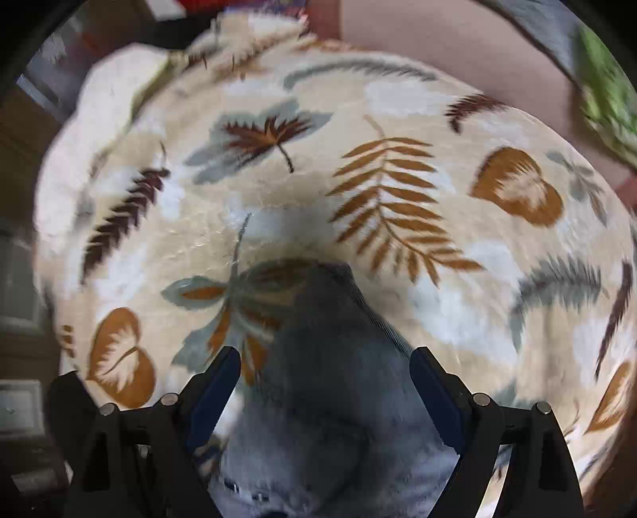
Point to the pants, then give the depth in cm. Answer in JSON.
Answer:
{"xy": [318, 418], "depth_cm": 13.5}

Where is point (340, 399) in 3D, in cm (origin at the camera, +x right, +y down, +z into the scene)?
(1.1, 7.4, 14.0)

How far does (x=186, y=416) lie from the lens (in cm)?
6.2

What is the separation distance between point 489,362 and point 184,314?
271mm

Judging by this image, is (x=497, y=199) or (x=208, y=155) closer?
(x=497, y=199)

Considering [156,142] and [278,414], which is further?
[156,142]

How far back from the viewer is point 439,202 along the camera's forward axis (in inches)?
7.90

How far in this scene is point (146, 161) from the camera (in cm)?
22.3

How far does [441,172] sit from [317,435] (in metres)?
0.248

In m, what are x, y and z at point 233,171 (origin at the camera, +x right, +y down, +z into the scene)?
(-0.092, -0.112, 0.221)

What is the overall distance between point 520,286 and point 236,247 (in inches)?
10.44

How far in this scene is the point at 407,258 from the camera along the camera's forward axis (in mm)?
193

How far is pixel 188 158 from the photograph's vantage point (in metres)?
0.233

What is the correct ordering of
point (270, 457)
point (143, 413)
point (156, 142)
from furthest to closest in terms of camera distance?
1. point (156, 142)
2. point (270, 457)
3. point (143, 413)

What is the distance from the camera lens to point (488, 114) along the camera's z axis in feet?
0.715

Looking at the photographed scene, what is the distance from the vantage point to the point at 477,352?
167mm

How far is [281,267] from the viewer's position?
0.200 metres

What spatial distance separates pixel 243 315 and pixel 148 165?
0.237 metres
